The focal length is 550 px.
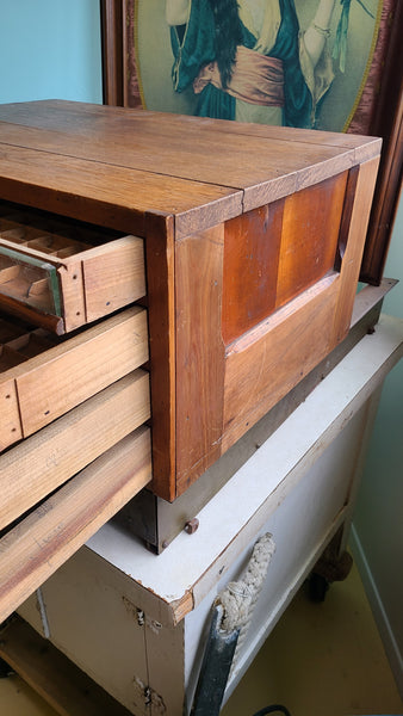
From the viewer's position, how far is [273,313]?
715mm

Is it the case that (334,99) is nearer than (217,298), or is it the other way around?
(217,298)

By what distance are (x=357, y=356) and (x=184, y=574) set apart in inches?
23.8

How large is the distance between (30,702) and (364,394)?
1.05 metres

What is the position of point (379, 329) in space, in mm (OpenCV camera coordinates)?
(393, -62, 1218)

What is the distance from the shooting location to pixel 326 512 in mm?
1314

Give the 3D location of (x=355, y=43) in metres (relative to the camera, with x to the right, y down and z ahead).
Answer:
(0.28, -0.57, 1.00)

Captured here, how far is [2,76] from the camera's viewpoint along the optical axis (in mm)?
1353

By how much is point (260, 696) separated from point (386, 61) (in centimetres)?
143

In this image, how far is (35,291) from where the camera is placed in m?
0.44

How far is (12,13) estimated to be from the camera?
4.33 feet

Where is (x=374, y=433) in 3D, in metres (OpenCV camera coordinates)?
(0.50, 0.22, 1.58)

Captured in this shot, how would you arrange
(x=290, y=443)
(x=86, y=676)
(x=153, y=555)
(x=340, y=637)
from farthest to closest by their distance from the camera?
(x=340, y=637) → (x=86, y=676) → (x=290, y=443) → (x=153, y=555)

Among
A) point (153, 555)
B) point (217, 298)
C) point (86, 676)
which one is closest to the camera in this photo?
point (217, 298)

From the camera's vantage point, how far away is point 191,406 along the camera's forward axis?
605 millimetres

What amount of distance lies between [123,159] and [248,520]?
507 mm

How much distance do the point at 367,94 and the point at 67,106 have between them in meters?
0.56

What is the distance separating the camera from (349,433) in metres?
1.23

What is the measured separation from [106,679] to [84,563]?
1.11 feet

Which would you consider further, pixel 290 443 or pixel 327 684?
pixel 327 684

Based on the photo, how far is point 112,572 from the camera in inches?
29.2

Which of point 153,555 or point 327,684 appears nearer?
point 153,555

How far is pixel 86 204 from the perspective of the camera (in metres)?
0.51
